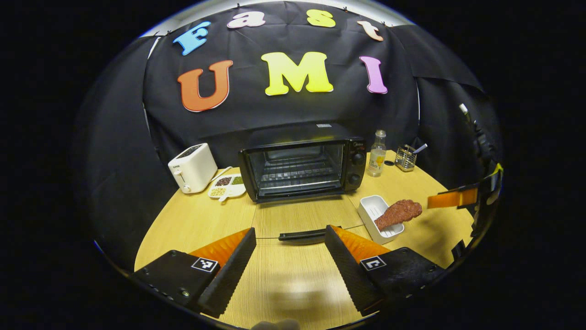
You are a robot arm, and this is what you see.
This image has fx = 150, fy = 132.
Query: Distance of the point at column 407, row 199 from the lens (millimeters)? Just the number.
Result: 343
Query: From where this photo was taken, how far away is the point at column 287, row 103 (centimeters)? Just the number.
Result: 62.3
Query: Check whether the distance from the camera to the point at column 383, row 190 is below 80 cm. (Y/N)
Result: Y
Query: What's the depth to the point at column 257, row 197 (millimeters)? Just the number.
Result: 401
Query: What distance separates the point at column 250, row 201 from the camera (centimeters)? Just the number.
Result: 43.2
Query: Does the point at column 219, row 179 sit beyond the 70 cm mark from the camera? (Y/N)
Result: N
